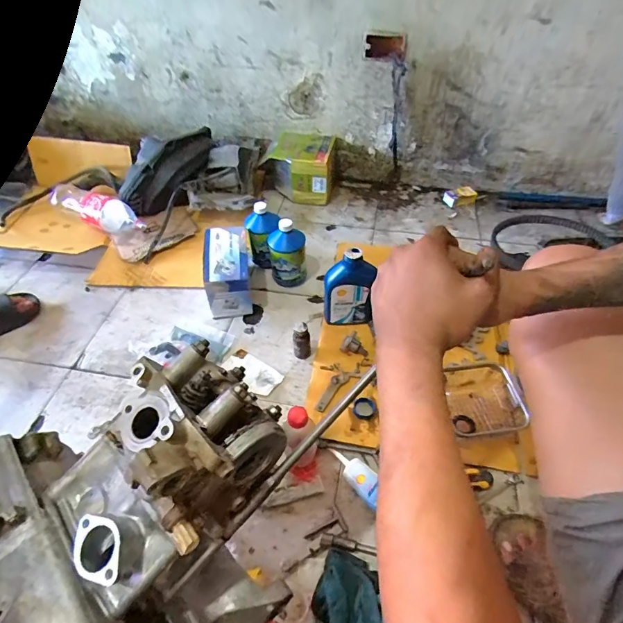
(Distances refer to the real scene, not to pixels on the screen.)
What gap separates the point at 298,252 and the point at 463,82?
709 millimetres

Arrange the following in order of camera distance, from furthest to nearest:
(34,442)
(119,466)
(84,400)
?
(84,400) → (34,442) → (119,466)

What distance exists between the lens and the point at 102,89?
132.3 cm

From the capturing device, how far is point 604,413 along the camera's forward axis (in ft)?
1.340

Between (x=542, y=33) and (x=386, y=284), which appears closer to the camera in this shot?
(x=386, y=284)

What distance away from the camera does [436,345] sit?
0.978ft

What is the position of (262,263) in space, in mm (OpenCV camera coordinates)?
(-129, -127, 1057)

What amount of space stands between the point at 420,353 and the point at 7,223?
1354 mm

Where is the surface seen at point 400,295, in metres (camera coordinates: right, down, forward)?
(0.073, -0.013, 0.328)

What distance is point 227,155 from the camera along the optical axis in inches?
47.88

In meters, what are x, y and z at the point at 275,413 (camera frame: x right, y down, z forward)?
(-0.034, 0.097, 0.383)

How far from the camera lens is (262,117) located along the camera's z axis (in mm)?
1260

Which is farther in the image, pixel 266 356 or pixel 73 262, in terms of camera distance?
pixel 73 262

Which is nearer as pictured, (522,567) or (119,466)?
(119,466)

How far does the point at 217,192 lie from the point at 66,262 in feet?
1.562

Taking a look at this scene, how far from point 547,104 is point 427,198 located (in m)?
0.414

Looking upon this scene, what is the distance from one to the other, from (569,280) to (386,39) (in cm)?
94.7

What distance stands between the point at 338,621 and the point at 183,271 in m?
0.829

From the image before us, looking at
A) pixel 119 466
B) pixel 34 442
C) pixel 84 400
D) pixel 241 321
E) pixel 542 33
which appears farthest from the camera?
pixel 542 33

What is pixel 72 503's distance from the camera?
332mm

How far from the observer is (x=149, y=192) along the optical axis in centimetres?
118.7

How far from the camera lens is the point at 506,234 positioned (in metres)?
1.185

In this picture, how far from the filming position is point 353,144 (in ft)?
4.218
